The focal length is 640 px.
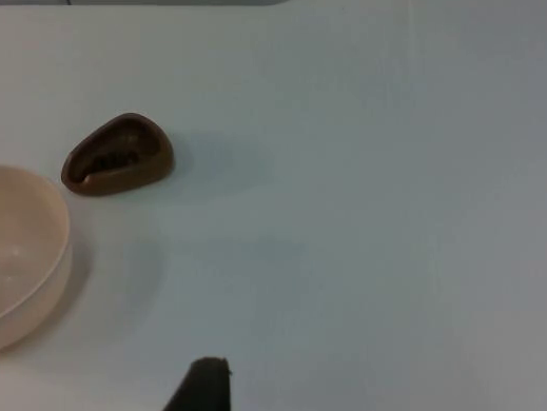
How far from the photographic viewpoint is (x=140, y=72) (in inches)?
25.79

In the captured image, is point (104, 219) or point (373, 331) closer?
point (373, 331)

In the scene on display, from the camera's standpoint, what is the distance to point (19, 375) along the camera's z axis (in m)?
0.430

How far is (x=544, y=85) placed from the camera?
613mm

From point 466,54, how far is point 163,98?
0.301 m

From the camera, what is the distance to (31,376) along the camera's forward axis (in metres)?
0.429

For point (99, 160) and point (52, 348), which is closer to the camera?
point (52, 348)

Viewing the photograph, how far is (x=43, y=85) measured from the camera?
64.5 centimetres

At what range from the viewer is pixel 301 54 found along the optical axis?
26.13 inches

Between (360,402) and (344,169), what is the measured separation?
0.694 ft

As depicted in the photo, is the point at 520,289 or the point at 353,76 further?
the point at 353,76

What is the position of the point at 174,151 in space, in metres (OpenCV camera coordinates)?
(-0.088, -0.049, 0.573)

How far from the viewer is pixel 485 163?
546mm

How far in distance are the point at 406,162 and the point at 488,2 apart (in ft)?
0.885

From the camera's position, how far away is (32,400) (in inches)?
16.40

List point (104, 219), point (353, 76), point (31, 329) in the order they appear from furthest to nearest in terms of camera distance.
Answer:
point (353, 76)
point (104, 219)
point (31, 329)

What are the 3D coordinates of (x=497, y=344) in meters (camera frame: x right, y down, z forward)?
(0.149, 0.092, 0.431)

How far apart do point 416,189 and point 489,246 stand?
0.249ft

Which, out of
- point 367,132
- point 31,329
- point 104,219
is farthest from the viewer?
point 367,132

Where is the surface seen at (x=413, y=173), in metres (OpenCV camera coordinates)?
(0.117, -0.027, 0.542)

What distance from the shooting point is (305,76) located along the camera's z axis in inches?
25.17

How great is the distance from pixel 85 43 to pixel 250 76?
18.9 centimetres

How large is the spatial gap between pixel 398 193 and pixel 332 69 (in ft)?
0.582
